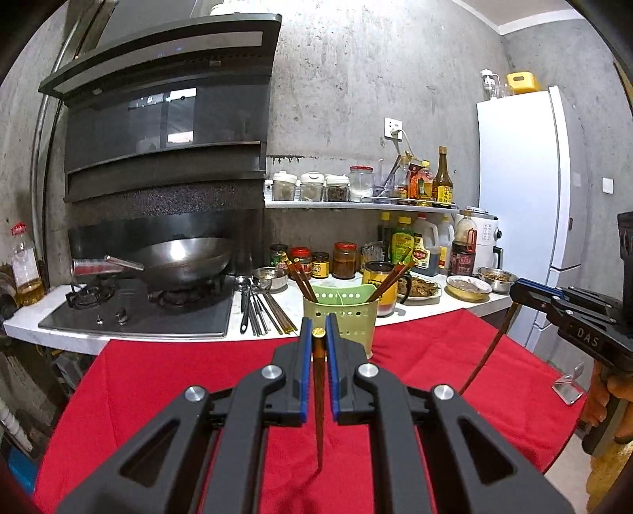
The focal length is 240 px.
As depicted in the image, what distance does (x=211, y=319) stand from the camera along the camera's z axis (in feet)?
1.864

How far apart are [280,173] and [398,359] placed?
0.629 m

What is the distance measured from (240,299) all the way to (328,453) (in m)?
0.544

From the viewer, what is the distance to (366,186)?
82.0 centimetres

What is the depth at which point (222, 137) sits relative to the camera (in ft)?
2.273

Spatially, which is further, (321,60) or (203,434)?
(321,60)

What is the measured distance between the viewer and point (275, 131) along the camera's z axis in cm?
77.9

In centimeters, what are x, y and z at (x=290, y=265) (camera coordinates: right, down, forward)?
(-3.6, -0.2, 35.8)

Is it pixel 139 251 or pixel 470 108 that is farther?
pixel 470 108

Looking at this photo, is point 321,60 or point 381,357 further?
point 321,60

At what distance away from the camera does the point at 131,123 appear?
57.0 centimetres

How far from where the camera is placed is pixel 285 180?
74.0cm

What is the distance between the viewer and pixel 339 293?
19.58 inches

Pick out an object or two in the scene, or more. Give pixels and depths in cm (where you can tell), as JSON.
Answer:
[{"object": "white fridge", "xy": [522, 198]}, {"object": "red-clothed table", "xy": [158, 380], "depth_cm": 34.4}, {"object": "pale green holder", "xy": [339, 318]}]

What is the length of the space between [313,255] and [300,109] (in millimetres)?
565

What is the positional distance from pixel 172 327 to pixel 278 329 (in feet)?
0.872

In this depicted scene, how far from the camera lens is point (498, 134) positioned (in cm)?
82.0

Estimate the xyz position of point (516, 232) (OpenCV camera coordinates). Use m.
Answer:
(0.925, -0.156, 0.835)
